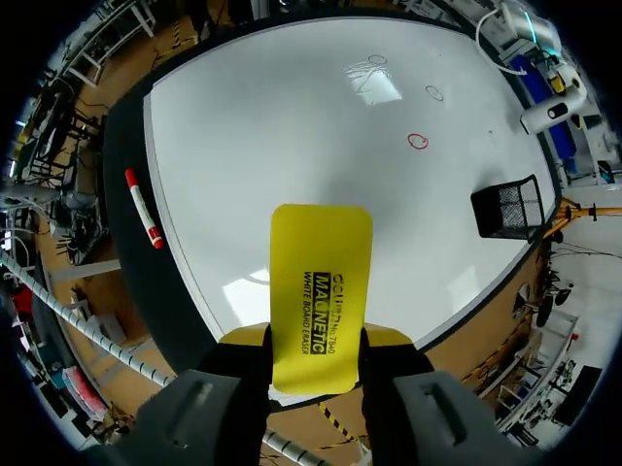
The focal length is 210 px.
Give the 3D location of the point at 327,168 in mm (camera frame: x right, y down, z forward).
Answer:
(13, -80, 227)

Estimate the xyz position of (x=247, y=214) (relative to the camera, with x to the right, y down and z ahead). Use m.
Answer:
(-0.078, -0.027, 0.222)

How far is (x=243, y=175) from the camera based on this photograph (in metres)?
0.22

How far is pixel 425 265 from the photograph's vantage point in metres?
0.24

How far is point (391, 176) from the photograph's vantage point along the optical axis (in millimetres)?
232

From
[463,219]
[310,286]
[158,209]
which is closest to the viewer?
[310,286]

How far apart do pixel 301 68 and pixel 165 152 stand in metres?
0.23

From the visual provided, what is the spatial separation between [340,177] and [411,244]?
120 mm

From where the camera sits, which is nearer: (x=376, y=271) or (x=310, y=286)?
(x=310, y=286)

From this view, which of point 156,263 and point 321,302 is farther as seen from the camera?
point 156,263

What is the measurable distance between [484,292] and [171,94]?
2.020 ft

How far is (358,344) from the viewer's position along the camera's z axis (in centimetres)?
9.7

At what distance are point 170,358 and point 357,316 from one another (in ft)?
1.06

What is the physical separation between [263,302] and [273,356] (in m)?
0.14

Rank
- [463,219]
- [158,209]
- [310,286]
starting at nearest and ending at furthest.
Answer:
[310,286] < [158,209] < [463,219]

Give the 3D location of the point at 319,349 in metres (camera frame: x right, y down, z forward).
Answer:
(0.002, 0.058, 0.094)

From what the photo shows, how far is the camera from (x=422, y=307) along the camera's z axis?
24.0 cm

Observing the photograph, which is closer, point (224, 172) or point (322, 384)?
point (322, 384)

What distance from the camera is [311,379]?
9.4 centimetres

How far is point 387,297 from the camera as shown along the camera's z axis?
236mm

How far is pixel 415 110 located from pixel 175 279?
1.346ft

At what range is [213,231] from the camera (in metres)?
0.22

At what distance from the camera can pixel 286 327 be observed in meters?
0.10
